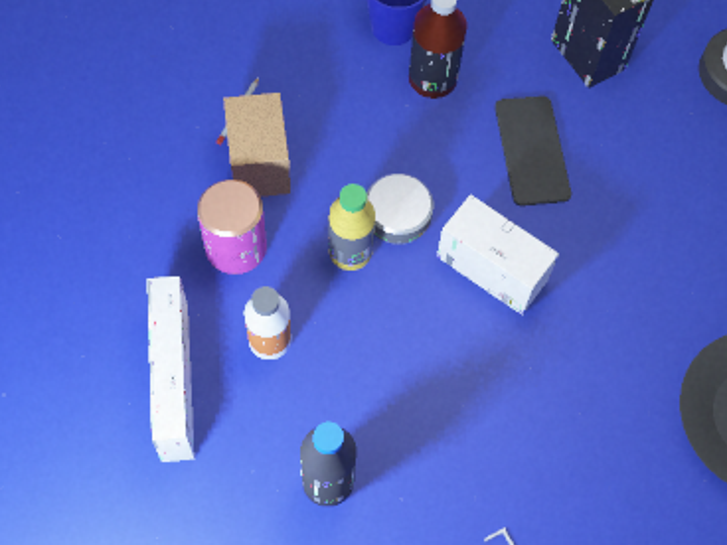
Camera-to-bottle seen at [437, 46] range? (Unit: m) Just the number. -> 1.4
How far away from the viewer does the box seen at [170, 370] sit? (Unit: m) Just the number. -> 1.3
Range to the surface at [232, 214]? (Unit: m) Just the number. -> 1.4
